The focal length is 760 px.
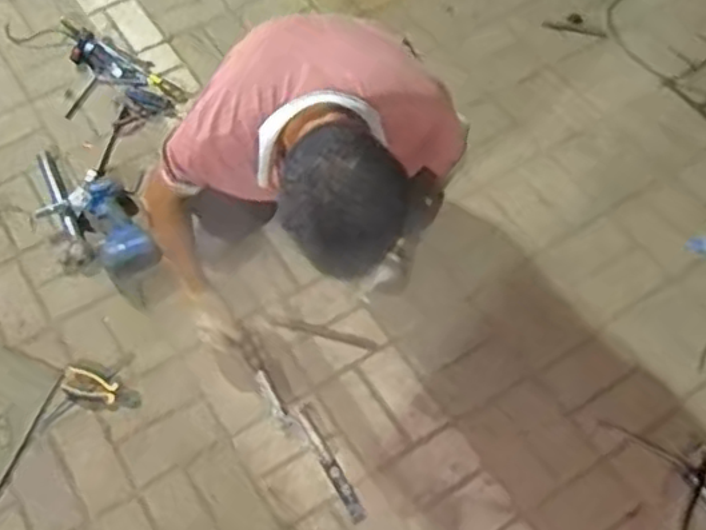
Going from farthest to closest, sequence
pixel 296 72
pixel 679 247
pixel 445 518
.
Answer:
1. pixel 679 247
2. pixel 445 518
3. pixel 296 72

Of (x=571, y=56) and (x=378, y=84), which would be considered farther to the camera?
(x=571, y=56)

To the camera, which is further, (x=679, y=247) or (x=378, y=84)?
(x=679, y=247)

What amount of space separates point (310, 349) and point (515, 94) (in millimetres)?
814

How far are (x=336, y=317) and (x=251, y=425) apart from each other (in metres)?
0.28

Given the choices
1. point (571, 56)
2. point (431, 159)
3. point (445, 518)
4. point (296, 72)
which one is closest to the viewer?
point (296, 72)

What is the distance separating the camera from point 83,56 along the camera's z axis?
1.78 meters

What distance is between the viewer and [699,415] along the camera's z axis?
5.236ft

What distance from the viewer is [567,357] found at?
1.58 m

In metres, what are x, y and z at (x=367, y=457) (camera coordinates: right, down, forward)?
(0.019, 0.357, 1.451)

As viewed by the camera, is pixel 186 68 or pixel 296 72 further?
pixel 186 68

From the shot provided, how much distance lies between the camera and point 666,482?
149.3 centimetres

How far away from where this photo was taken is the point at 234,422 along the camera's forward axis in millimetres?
1433

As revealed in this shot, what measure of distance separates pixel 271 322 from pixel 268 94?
0.55 m

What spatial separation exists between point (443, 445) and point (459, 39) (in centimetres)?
98.9

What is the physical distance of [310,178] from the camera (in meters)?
0.96

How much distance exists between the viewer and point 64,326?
149.4 cm

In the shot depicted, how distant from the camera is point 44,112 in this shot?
169.9 centimetres

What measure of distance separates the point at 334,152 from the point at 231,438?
0.68 meters

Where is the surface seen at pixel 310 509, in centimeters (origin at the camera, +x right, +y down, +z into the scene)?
(-8.4, 44.0, 139.0)

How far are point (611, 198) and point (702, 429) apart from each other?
51.0 cm

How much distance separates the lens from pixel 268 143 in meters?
1.12

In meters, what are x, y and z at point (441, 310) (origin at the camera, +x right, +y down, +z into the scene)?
(0.169, 0.090, 1.591)
